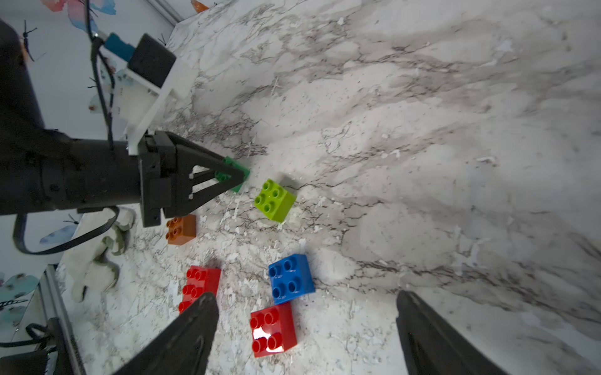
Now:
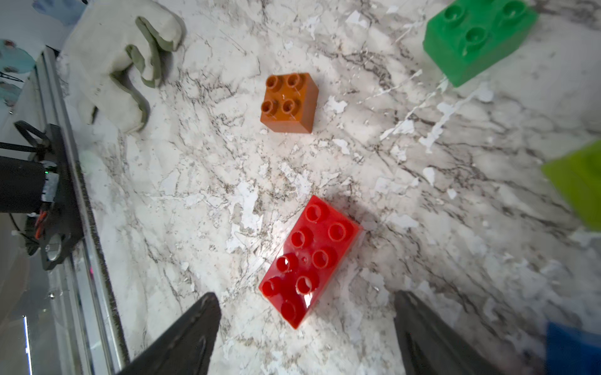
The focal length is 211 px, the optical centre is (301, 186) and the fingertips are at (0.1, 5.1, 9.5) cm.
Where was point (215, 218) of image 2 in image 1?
[160, 311]
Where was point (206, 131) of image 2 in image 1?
[150, 264]
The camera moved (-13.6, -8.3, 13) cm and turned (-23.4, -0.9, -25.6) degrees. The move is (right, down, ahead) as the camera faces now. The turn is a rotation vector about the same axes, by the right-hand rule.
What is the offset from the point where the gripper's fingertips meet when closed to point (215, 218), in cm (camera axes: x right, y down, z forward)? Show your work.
Match in image 1: (160, 311)
Lens distortion: small, but non-square pixels can throw off triangulation
Estimated depth: about 17.5 cm
Right of the camera: about -7.2 cm
Down from the camera: about 2.5 cm
From the fingertips = (right, down, depth) - fingertips = (-7.2, 2.5, 17.5) - (0.1, 5.1, 9.5) = (-7.3, -2.6, 8.0) cm
Between the fingers? no
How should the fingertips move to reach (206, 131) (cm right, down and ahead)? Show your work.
Match in image 1: (150, 264)
Lens distortion: small
Without the rotation = (150, 264) rotated by (23.4, 0.9, 25.6) degrees = (155, 107)
Disparity in x = 155 - 206 = -51 px
Pixels from centre = 155 - 301 = -146 px
Depth = (focal length * move right - pixels from centre * move ahead) / disparity = (211 * (-13.6) - (-146) * 13) / (-51) = (-2869.6 - (-1898)) / (-51) = -971.6 / (-51) = 19.1 cm
Right of the camera: about -8.7 cm
Down from the camera: about -4.6 cm
From the fingertips = (right, down, depth) - fingertips = (-8.7, -4.6, 19.1) - (0.1, 5.1, 9.5) = (-8.8, -9.7, 9.6) cm
Between the fingers? no
